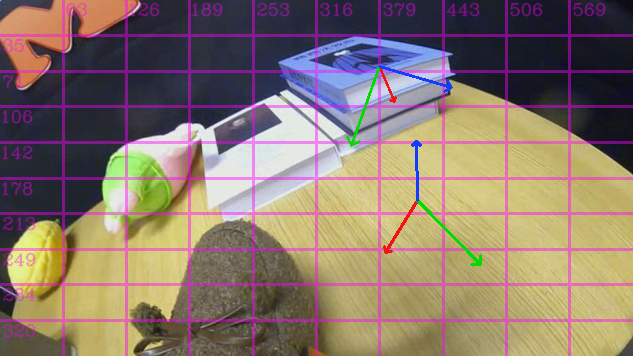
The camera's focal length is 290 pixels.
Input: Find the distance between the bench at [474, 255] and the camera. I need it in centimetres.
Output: 20.8 cm.
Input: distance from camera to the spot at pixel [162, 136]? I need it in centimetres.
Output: 36.3 cm.
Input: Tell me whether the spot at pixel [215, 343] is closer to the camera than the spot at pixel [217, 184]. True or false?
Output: True.
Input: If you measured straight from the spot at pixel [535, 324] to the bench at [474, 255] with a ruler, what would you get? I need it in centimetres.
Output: 8.5 cm.
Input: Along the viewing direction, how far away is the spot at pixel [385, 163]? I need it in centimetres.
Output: 32.4 cm.
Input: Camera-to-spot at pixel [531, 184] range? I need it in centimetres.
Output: 24.4 cm.
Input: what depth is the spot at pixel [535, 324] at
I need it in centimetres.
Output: 14.2 cm.
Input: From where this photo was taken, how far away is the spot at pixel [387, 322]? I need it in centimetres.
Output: 18.7 cm.
